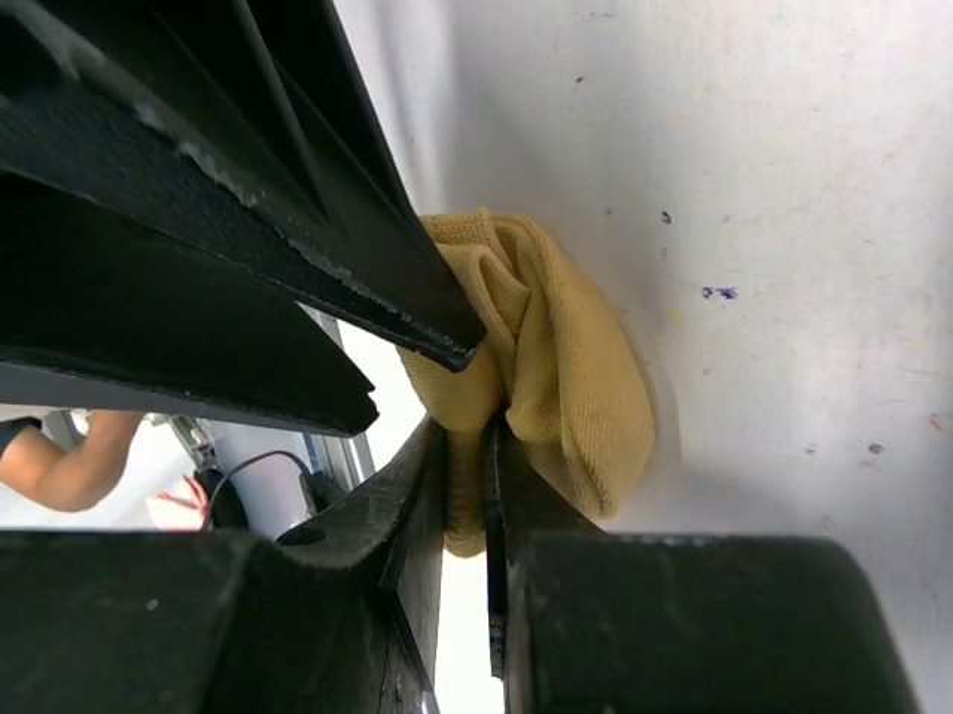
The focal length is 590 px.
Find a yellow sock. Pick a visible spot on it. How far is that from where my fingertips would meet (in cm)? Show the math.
Where the fingertips would meet: pixel (467, 426), depth ≈ 14.9 cm
Yellow sock: pixel (574, 372), depth ≈ 10.9 cm
Ahead = object depth − fingertip depth = 10.9 − 14.9 = -4.0 cm
Right of the fingertips ≈ 2.1 cm
Down from the fingertips ≈ -1.5 cm
Straight-line distance = √(ahead² + right² + down²) = √((-4.0)² + 2.1² + (-1.5)²) = 4.8 cm
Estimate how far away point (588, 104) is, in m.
0.11
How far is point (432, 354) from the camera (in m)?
0.11
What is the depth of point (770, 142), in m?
0.08
